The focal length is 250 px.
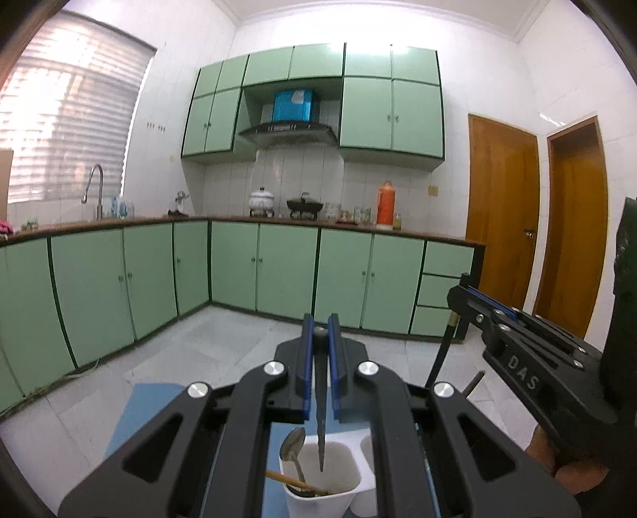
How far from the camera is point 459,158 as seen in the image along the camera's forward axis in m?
1.875

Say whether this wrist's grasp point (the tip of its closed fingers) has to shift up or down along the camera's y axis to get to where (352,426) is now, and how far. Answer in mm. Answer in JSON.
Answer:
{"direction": "down", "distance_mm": 252}

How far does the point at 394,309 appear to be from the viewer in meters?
1.686

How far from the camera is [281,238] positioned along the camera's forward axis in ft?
5.850

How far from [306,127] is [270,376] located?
6.336ft

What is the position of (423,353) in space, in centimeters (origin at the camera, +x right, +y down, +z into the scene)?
(71.7, 63.6, 153.3)

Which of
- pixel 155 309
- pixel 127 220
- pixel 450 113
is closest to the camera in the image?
pixel 127 220

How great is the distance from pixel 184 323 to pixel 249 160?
5.521 feet

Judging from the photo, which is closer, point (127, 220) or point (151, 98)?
point (127, 220)

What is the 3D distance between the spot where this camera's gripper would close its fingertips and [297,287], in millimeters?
1712

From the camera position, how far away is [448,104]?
178.8cm

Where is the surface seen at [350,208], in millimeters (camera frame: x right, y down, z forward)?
(270, -491, 2179)

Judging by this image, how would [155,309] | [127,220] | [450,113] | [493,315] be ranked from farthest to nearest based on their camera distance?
1. [450,113]
2. [155,309]
3. [127,220]
4. [493,315]

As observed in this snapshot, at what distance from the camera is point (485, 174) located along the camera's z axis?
184.0 cm

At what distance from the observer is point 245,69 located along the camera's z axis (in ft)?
5.578

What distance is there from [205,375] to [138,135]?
192.4 centimetres

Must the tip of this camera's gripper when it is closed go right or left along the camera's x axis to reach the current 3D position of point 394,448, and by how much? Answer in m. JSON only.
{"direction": "right", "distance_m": 0.018}

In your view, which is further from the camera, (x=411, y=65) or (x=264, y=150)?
(x=264, y=150)

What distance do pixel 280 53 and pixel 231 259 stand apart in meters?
1.938

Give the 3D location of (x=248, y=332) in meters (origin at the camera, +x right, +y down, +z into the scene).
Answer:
(-0.522, 0.504, 1.678)

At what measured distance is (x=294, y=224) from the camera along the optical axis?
174.3cm

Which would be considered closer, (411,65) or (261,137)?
(411,65)

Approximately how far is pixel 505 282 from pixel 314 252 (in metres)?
1.952

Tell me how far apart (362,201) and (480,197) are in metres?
1.156

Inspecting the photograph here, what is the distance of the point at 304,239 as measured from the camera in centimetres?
174.6

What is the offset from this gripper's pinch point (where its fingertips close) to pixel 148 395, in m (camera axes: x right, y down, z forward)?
(-0.331, 0.220, 0.202)

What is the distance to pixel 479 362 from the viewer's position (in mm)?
1373
